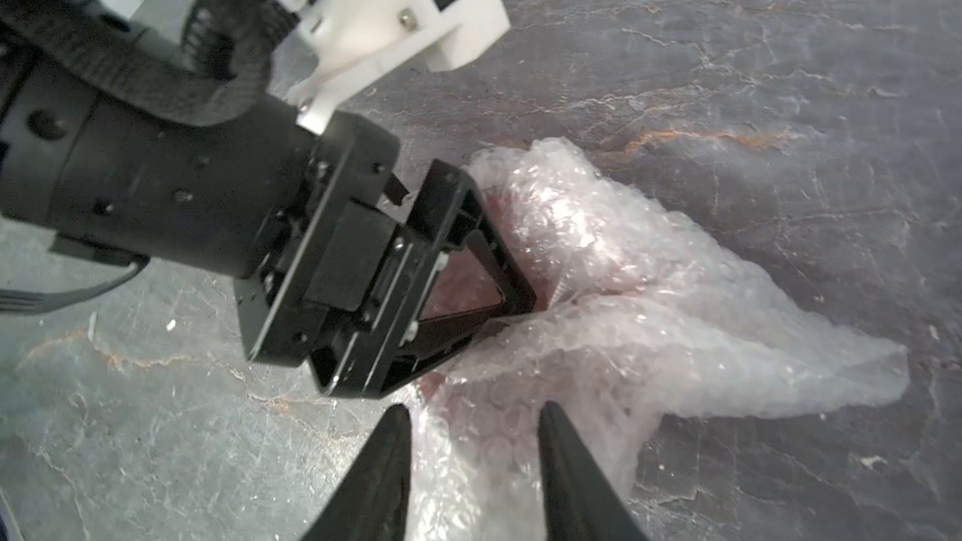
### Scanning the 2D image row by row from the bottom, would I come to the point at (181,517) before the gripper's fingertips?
yes

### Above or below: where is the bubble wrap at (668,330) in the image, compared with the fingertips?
above

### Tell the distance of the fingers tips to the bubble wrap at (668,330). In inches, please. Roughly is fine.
2 inches

